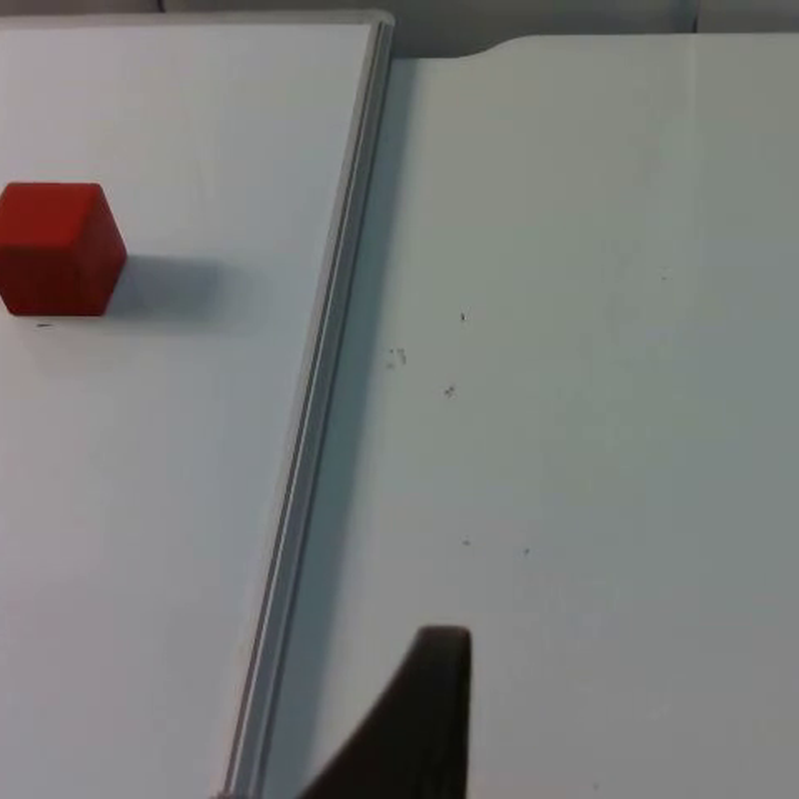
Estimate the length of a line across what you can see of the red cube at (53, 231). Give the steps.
Actual size ~ 6.7 cm
Opposite edges: (53, 183), (53, 315)
Apparent size = 315 - 183 = 132 px
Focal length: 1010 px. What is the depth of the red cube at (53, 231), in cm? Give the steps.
Depth = focal length * actual size / apparent size = 1010 * 6.7 / 132 = 51.3 cm
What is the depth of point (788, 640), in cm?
41.8
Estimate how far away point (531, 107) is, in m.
0.673
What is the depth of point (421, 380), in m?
0.517
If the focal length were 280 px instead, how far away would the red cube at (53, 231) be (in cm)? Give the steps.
Depth = focal length * actual size / apparent size = 280 * 6.7 / 132 = 14.2 cm
